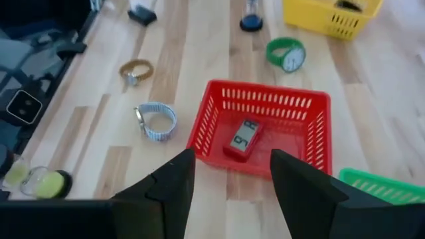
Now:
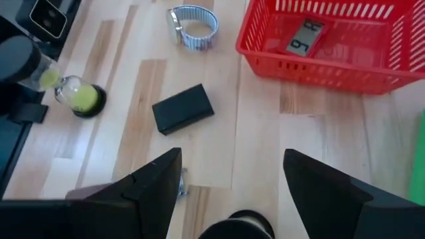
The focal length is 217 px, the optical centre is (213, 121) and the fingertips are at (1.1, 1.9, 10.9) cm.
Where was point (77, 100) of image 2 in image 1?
[43, 191]
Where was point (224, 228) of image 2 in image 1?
out of view
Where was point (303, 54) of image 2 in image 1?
[243, 150]
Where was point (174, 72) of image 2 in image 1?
[138, 159]
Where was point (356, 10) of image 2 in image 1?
[282, 112]
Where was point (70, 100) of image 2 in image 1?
[36, 192]
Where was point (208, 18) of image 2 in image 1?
[168, 113]
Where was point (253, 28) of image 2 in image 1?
[203, 127]
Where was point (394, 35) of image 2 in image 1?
[309, 134]
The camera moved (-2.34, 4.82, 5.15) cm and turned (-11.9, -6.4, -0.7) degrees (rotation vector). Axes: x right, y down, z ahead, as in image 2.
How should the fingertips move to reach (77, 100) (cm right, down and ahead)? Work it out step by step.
Same point in image 1: (43, 191)
Lens distortion: small
With the camera's turn undone = (43, 191) rotated by (11.9, 6.4, 0.7) degrees = (84, 139)
Parallax in y = 139 - 100 = 39 px
Pixels from centre = 139 - 121 = 18 px
Depth = (focal length · move down - pixels from centre · move ahead) / parallax = (217 · 4.82 - 18 · 5.15) / 39 = (1045.94 - 92.7) / 39 = 953.24 / 39 = 24.4 cm
Right of the camera = (x - centre x) · depth / focal length = (77 - 213) · 24.4 / 217 = -15.3 cm
Down from the camera = (y - centre y) · depth / focal length = (100 - 121) · 24.4 / 217 = -2.4 cm
From the fingertips = (right, down, depth) - fingertips = (-15.3, -2.4, 24.4) - (1.1, 1.9, 10.9) = (-16.4, -4.3, 13.5) cm
Between the fingers? no
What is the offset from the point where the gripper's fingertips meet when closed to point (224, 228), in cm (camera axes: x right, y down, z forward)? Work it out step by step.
Same point in image 1: out of view, so can't triangulate
Depth by eye ≈ 14.7 cm
Right of the camera = (x - centre x) · depth / focal length = (224 - 213) · 14.7 / 217 = 0.7 cm
Down from the camera = (y - centre y) · depth / focal length = (228 - 121) · 14.7 / 217 = 7.2 cm
From the fingertips = (right, down, depth) - fingertips = (0.7, 7.2, 14.7) - (1.1, 1.9, 10.9) = (-0.4, 5.3, 3.8) cm
Between the fingers? no
